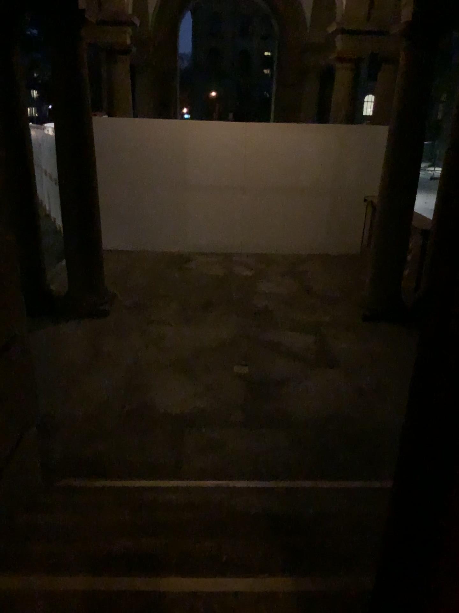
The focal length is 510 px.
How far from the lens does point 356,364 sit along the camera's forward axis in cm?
495

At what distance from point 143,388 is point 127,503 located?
1774 millimetres

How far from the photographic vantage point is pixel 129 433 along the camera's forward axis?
150 inches

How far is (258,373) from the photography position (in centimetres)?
474

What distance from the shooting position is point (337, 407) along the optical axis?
4.23m

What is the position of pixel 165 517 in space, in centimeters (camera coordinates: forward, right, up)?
(247, -31, -106)

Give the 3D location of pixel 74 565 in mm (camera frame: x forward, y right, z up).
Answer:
(1906, -582, -998)

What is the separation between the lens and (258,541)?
217 cm

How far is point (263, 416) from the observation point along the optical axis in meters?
4.09

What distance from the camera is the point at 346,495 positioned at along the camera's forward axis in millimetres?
2939

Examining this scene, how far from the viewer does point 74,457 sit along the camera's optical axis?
3465 mm

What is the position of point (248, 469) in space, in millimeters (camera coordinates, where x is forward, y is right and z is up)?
(3412, 135, -1141)

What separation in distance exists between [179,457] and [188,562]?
1.64 meters

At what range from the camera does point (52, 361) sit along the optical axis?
4.84 m
